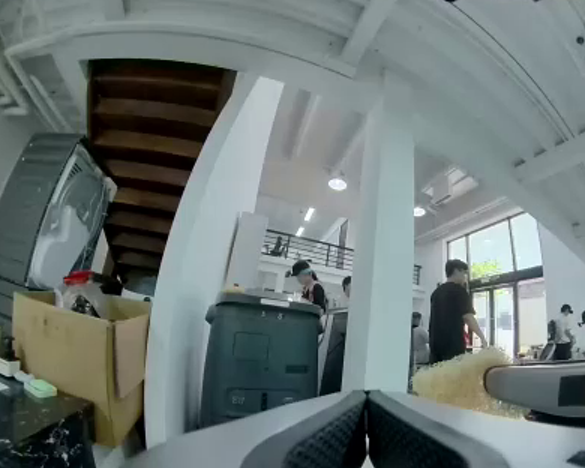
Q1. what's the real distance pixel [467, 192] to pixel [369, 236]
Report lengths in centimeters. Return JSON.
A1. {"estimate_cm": 569.4}

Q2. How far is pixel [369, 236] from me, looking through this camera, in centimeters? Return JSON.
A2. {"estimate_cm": 96.8}

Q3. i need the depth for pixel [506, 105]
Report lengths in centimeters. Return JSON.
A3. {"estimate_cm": 117.5}

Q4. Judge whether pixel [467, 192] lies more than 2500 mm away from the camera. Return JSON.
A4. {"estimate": true}

